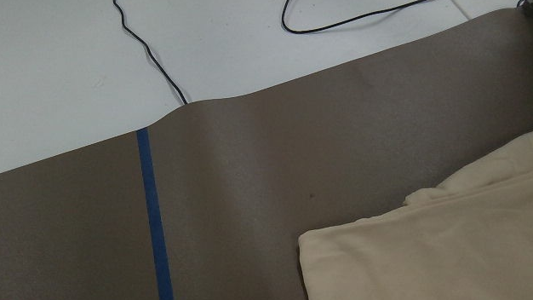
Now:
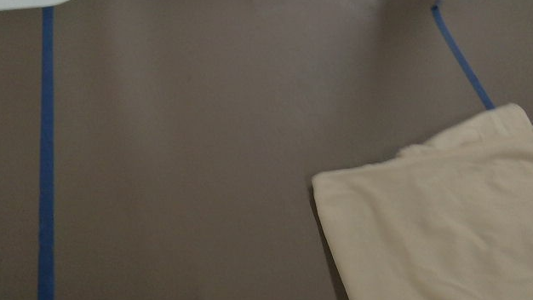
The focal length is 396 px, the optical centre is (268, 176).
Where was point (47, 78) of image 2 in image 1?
[152, 217]
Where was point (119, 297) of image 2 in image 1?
out of view
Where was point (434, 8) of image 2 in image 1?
out of view
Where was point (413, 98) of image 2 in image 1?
out of view
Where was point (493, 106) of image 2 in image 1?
out of view
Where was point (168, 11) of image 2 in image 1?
[268, 108]
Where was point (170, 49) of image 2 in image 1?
[280, 155]
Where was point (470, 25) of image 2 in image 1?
out of view
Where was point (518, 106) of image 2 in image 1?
out of view
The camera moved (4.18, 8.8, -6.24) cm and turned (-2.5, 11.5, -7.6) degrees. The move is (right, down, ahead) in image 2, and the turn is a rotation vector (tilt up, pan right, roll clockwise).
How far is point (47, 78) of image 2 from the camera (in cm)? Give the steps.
Same point in image 1: (152, 217)
Lens distortion: small
With the camera's turn undone = (152, 217) rotated by (2.5, -11.5, 7.6) degrees = (56, 180)
Shift in y = 180 - 78 = 102 px
Pixels from centre = 180 - 176 = 4 px
Depth = (focal length * move down - pixels from centre * move ahead) / shift = (396 * 8.8 - 4 * (-6.24)) / 102 = (3484.8 - (-24.96)) / 102 = 3509.76 / 102 = 34.4 cm
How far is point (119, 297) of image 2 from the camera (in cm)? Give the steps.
Same point in image 1: out of view, so can't triangulate
Depth by eye ≈ 26.8 cm
